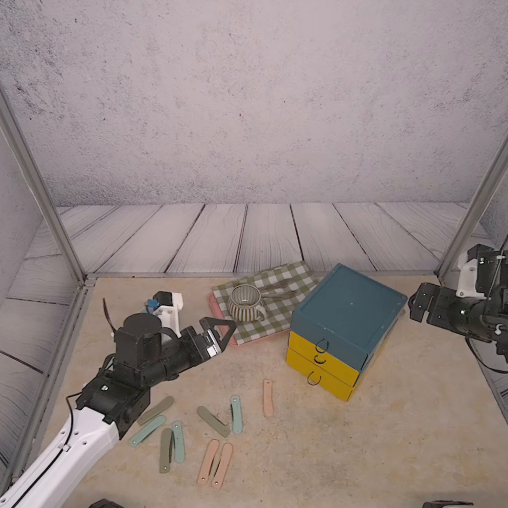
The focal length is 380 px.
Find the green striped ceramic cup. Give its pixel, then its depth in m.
(244, 305), 1.061 m
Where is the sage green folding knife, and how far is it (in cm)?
(167, 435), 89.2 cm
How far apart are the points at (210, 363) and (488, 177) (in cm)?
87.4
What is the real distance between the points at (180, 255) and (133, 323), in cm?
67.7
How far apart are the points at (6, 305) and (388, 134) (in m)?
0.993
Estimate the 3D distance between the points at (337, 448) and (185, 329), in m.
0.487
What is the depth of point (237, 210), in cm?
109.8
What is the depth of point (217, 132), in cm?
93.1
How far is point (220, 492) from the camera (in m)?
0.819
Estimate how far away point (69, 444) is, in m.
0.480
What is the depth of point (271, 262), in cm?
124.4
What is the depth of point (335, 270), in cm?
93.7
